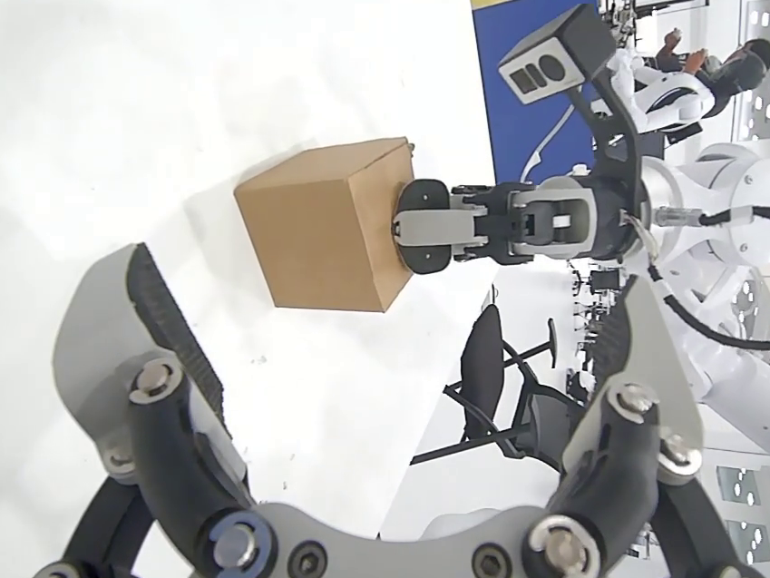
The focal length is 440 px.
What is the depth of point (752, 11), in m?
5.328
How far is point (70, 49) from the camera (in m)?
0.173
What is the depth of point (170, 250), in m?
0.216
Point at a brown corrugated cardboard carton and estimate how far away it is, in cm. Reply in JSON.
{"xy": [317, 215], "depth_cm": 23.9}
